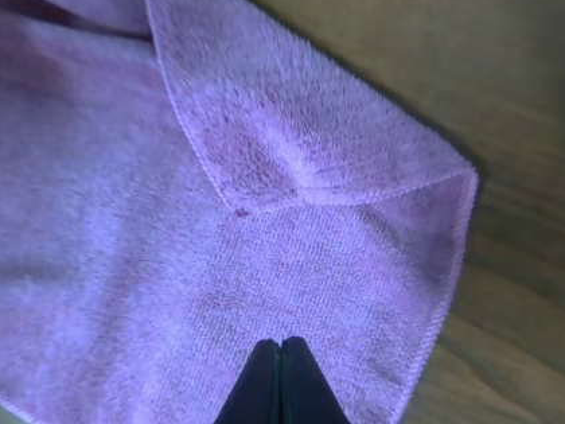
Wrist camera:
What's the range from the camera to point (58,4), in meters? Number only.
0.229

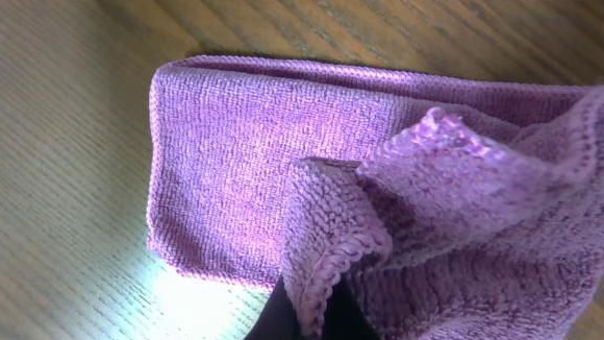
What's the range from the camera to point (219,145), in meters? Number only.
0.157

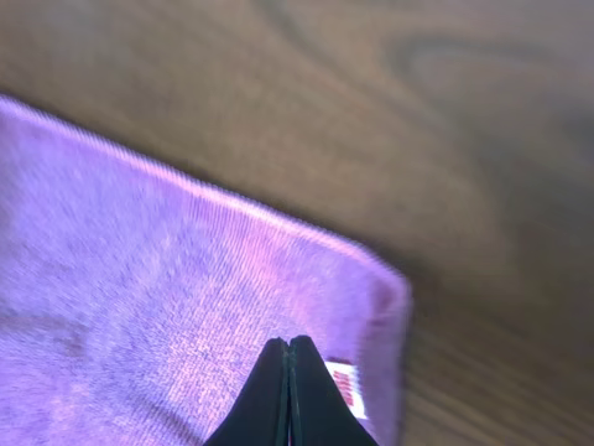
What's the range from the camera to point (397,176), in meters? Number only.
0.207

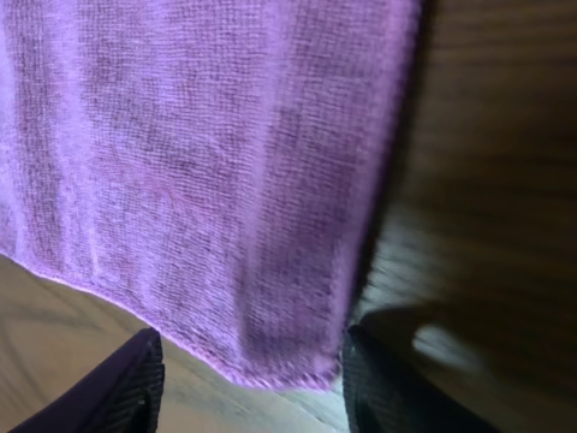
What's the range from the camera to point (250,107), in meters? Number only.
0.099

